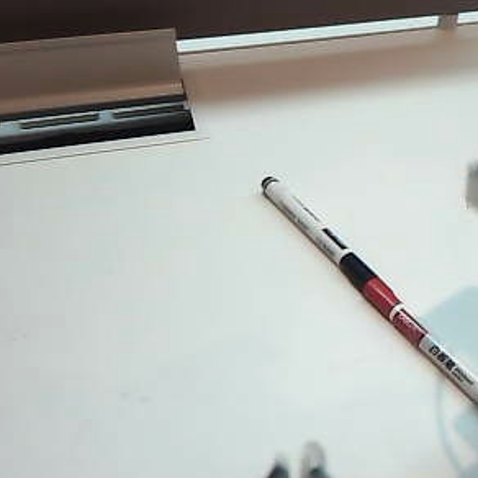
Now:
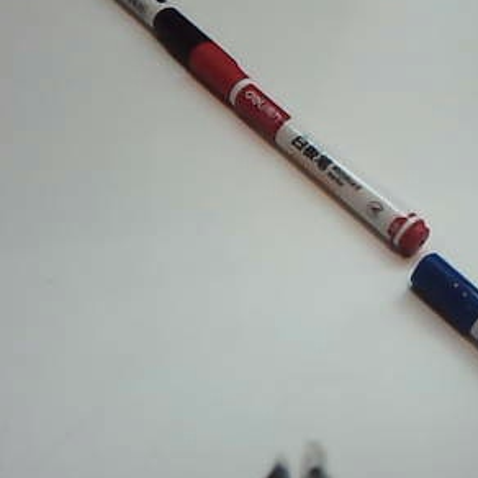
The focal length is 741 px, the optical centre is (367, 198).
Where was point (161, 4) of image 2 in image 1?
[344, 250]
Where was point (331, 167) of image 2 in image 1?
[454, 368]
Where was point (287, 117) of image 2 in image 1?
[426, 331]
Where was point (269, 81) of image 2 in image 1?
[413, 296]
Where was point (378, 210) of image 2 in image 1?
out of view
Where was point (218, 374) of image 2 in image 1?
out of view
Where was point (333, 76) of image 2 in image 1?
[456, 285]
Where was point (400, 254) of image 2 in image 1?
out of view
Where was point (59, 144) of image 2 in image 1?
[294, 363]
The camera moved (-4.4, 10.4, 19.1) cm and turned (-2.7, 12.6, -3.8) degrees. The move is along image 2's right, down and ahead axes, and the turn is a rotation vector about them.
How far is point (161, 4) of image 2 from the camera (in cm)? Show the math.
In image 1: (344, 250)
Lens distortion: small
With the camera's turn undone = (344, 250) rotated by (2.7, -12.6, 3.8) degrees = (175, 209)
Shift in y = 209 - 4 = 205 px
Pixels from centre = 209 - 198 = 11 px
Depth = (focal length * move down - pixels from centre * move ahead) / shift = (741 * 10.4 - 11 * 19.1) / 205 = (7706.4 - 210.1) / 205 = 7496.3 / 205 = 36.6 cm
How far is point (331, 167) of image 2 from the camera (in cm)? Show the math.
In image 1: (454, 368)
Lens distortion: small
With the camera's turn undone = (454, 368) rotated by (2.7, -12.6, 3.8) degrees = (280, 331)
Shift in y = 331 - 167 = 164 px
Pixels from centre = 331 - 198 = 133 px
Depth = (focal length * move down - pixels from centre * move ahead) / shift = (741 * 10.4 - 133 * 19.1) / 164 = (7706.4 - 2540.3) / 164 = 5166.1 / 164 = 31.5 cm
